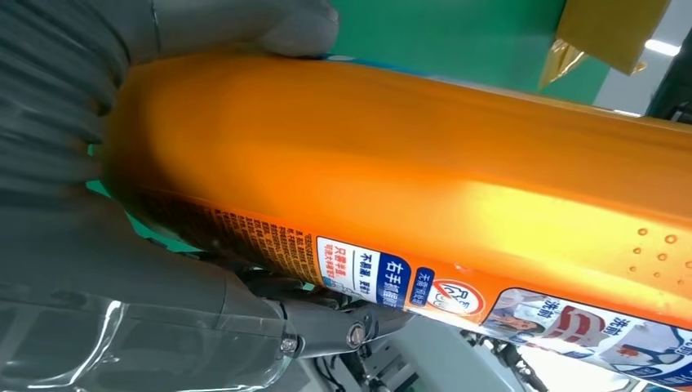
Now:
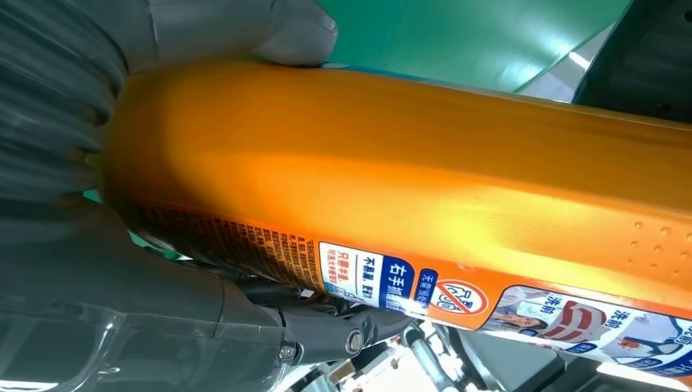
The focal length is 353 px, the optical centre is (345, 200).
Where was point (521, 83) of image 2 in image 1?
hidden
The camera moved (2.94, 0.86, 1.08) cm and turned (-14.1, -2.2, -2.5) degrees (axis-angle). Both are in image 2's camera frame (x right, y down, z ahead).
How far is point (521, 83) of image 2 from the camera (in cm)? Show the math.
Same point in image 1: hidden, so can't triangulate
Depth by eye ≈ 81.9 cm
